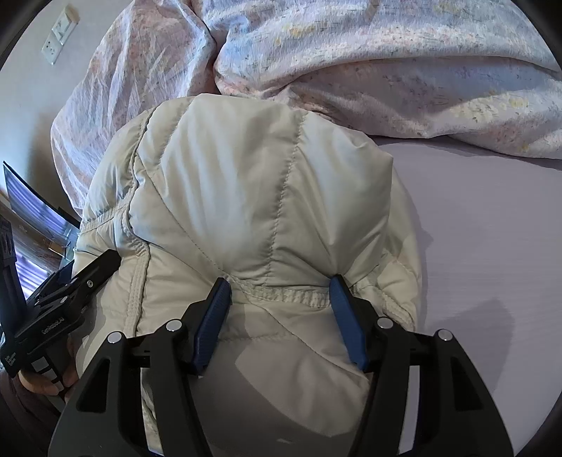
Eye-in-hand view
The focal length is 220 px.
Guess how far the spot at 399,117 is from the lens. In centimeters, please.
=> I'd say 16.7 centimeters.
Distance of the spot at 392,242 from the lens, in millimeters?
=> Close to 114 millimeters.
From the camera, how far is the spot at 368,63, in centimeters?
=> 13.4 centimeters.
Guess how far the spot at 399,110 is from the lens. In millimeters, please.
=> About 160 millimeters from the camera.
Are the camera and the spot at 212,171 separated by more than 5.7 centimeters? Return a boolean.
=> true
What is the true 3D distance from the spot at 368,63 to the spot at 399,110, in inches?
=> The distance is about 2.1 inches.
